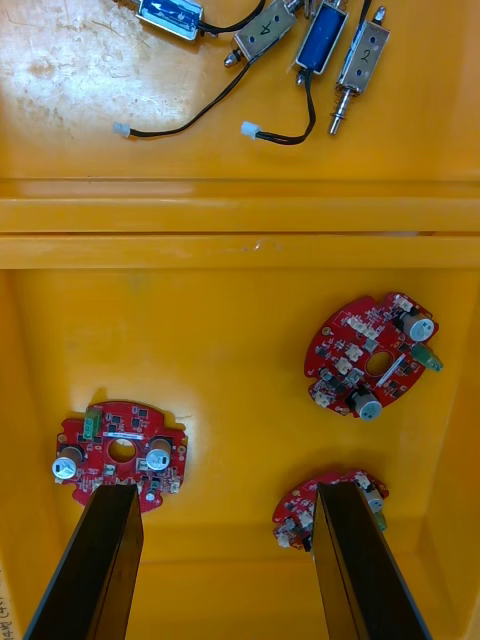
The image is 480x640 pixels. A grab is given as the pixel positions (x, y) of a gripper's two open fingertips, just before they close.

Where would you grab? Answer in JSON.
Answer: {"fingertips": [[345, 289], [430, 373]]}

